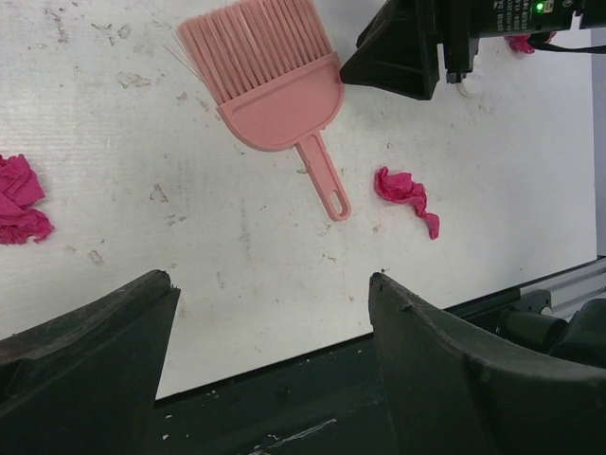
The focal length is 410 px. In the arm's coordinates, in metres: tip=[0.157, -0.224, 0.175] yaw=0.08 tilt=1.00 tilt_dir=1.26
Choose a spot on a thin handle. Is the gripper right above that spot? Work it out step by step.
Thin handle: pixel (311, 147)
Where the gripper would land: (158, 255)
Offset right in the picture ≈ 0.126 m
Offset up in the picture ≈ 0.091 m
Picture right, in the arm's axes = (cos(yaw), sin(yaw)) = (cos(0.08), sin(0.08)) = (0.997, 0.080)
Picture up, in the arm's axes = (-sin(yaw), cos(yaw)) = (-0.080, 0.997)
Move = offset right × picture right + offset up × picture up = 0.126 × (0.997, 0.080) + 0.091 × (-0.080, 0.997) = (0.118, 0.101) m
Target = tip + move = (0.157, -0.224) + (0.118, 0.101) = (0.275, -0.123) m
Length of the move = √(0.118² + 0.101²) = 0.155 m
Lined up (within 0.02 m)? 0.155 ≥ 0.02, so no
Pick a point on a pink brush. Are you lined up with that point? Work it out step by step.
Pink brush: pixel (256, 45)
Where the gripper would land: (158, 255)
Offset right in the picture ≈ 0.071 m
Offset up in the picture ≈ 0.166 m
Picture right, in the arm's axes = (cos(yaw), sin(yaw)) = (cos(0.08), sin(0.08)) = (0.997, 0.080)
Picture up, in the arm's axes = (-sin(yaw), cos(yaw)) = (-0.080, 0.997)
Move = offset right × picture right + offset up × picture up = 0.071 × (0.997, 0.080) + 0.166 × (-0.080, 0.997) = (0.058, 0.171) m
Target = tip + move = (0.157, -0.224) + (0.058, 0.171) = (0.215, -0.053) m
Length of the move = √(0.058² + 0.171²) = 0.181 m
Lined up (within 0.02 m)? 0.181 ≥ 0.02, so no
